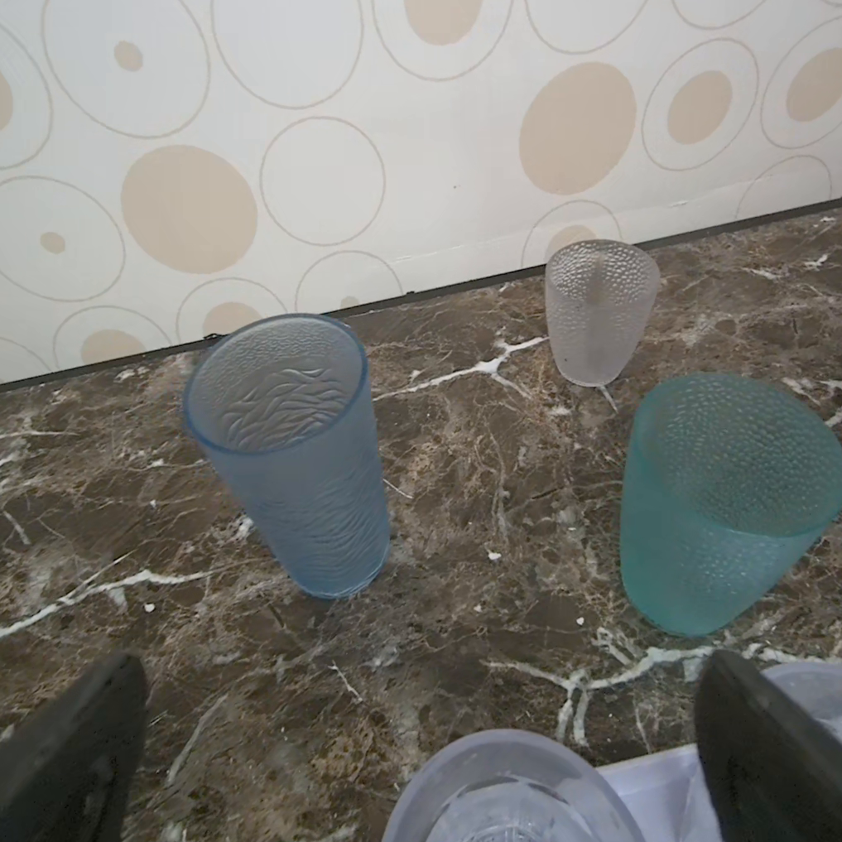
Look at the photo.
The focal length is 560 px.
Seen from the wrist camera, the blue tumbler seen at column 277, row 403 is offset from the fingertips by 7.0 cm to the left.
Laterally, the teal tumbler seen at column 708, row 559 lies away from the gripper tips by 11.8 cm to the right.
Only counting the approach direction, the teal tumbler seen at column 708, row 559 is forward of the fingertip plane by 10.4 cm.
The along-axis distance from the fingertips to the blue tumbler seen at column 277, row 403 works out to 19.3 cm.
